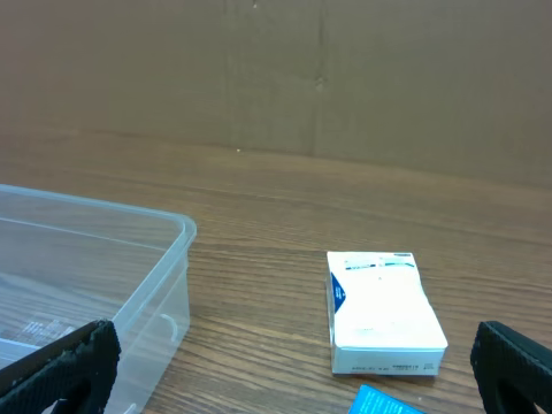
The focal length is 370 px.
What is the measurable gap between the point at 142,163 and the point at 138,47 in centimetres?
19.2

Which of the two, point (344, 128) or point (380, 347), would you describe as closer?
point (380, 347)

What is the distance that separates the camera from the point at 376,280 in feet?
1.03

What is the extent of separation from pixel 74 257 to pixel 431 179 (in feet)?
1.60

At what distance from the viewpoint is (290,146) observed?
0.63m

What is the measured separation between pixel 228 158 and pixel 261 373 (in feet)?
1.32

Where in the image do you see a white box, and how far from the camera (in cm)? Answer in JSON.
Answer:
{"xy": [384, 313], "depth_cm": 28.3}

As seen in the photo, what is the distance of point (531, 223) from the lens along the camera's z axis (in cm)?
46.7

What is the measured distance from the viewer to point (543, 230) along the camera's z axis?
455mm

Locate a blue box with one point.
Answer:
(385, 404)

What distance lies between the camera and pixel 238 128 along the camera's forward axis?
0.64 meters

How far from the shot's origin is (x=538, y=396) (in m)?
0.07

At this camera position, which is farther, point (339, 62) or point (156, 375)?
point (339, 62)

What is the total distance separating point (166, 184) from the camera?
53.4cm

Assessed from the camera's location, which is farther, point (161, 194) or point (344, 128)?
point (344, 128)

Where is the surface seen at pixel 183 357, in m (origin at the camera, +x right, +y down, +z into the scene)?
(-0.071, 0.116, 0.292)

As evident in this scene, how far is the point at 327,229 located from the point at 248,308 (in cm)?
15.5

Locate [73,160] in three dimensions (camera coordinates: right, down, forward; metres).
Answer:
(-0.318, -0.073, 0.594)

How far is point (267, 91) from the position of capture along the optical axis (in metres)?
0.59
